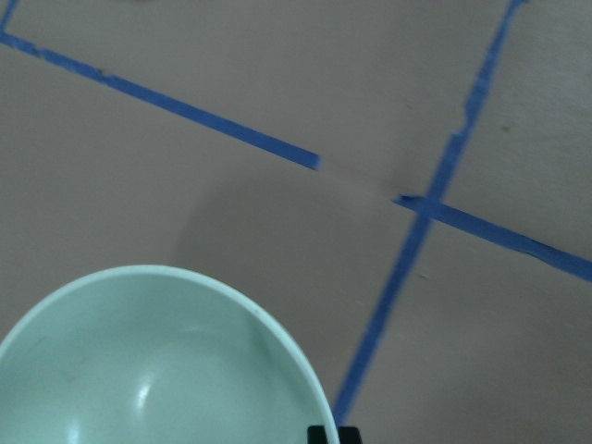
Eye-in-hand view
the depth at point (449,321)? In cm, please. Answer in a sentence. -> The photo places point (449,321) at a depth of 23.1 cm.
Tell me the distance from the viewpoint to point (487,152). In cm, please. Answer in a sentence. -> Measured from the camera, point (487,152) is 23.9 cm away.
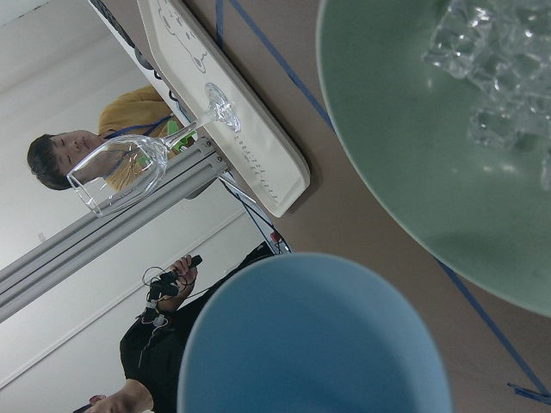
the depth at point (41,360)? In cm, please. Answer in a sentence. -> The photo places point (41,360) at a depth of 225.6 cm.
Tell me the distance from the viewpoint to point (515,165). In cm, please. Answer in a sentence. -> Measured from the camera, point (515,165) is 16.6 cm away.
